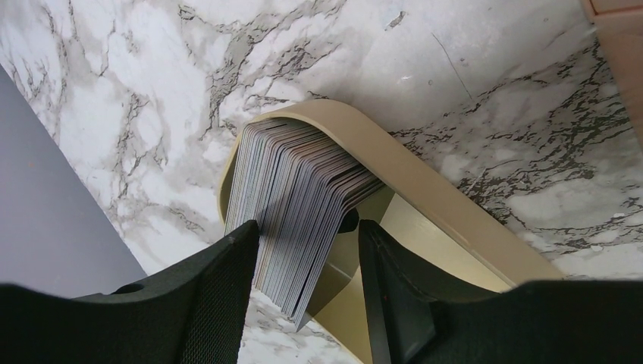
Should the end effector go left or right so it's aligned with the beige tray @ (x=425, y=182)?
right
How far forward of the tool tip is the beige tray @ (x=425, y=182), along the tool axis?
1.1 cm
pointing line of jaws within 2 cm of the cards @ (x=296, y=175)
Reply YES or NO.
NO
